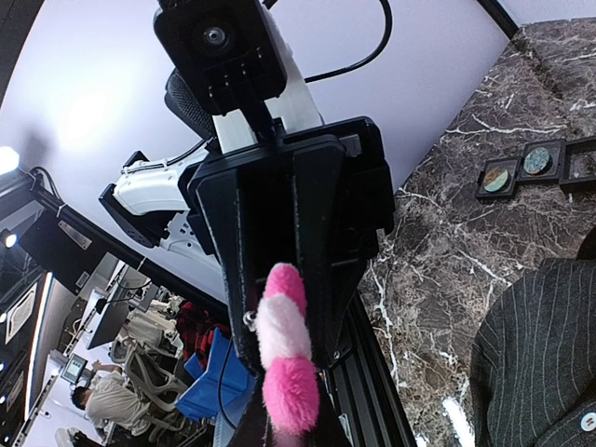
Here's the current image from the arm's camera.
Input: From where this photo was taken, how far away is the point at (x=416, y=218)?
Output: approximately 53.9 cm
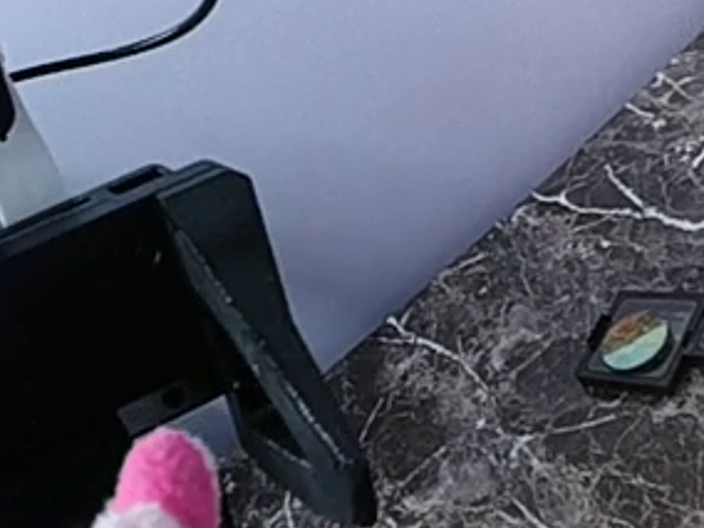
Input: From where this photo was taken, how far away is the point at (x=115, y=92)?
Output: approximately 62.7 cm
